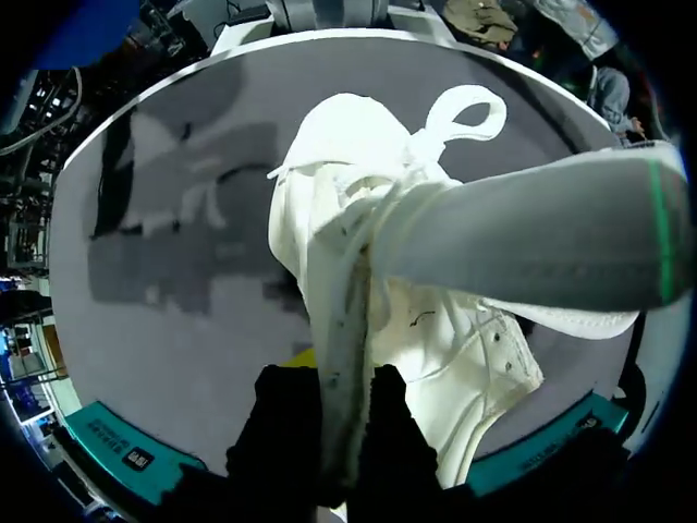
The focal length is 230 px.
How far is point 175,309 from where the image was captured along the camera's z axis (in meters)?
0.208

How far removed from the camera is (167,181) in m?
0.210

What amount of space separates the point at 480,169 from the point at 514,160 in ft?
0.202

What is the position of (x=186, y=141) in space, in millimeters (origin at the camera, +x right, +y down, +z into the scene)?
(-191, -148, 210)

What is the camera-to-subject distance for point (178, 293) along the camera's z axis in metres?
0.208

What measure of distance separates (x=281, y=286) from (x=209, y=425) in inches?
8.89

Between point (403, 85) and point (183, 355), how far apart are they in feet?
1.329

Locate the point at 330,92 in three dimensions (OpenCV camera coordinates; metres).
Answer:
(-0.012, -0.186, 0.205)

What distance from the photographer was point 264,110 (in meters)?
0.207

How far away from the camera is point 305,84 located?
206mm

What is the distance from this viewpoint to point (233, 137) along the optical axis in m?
0.207

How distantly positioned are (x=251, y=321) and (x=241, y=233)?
0.085m

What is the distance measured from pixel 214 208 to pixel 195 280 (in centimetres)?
7.7

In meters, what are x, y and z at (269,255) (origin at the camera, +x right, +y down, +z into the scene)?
(-0.066, -0.005, 0.205)

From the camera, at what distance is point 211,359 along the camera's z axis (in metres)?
0.207

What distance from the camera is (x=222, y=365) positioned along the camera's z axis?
20.6 centimetres

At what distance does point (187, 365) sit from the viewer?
208 mm

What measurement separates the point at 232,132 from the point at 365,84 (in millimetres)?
158
